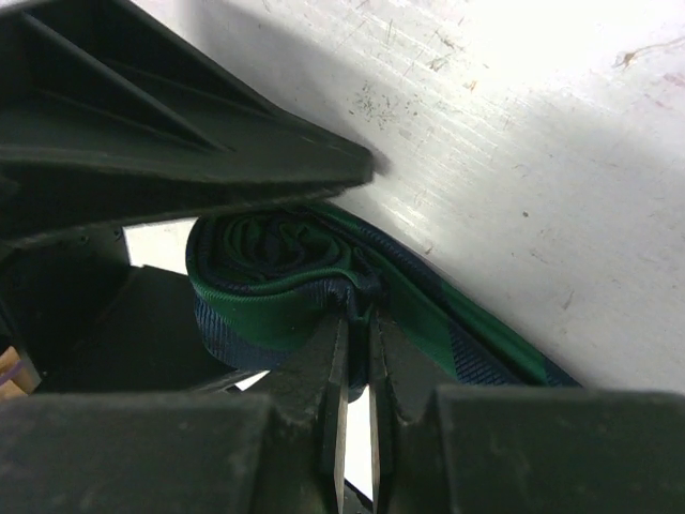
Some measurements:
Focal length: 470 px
Less than 100 millimeters from the camera: is that where the spot at [410, 291] is? Answer in JSON.

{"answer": false}

Is the distance from the camera to the spot at [300, 297] greater than the distance to the spot at [559, 193]? Answer in JSON.

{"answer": true}

What's the 3D distance the spot at [410, 291] to the spot at [488, 250] in mm? Answer in JSON.

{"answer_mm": 28}

what is distance of the spot at [474, 211] to the camera
Measure in mm. Answer in JSON.

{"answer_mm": 113}

Given the spot at [362, 296] and the spot at [557, 291], return the one farther from the camera. Answer in JSON.

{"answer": "spot at [362, 296]"}

Tell me how far into the scene the spot at [488, 250] sits, measured from the camera. Measure in mm. Answer in JSON.

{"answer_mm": 117}

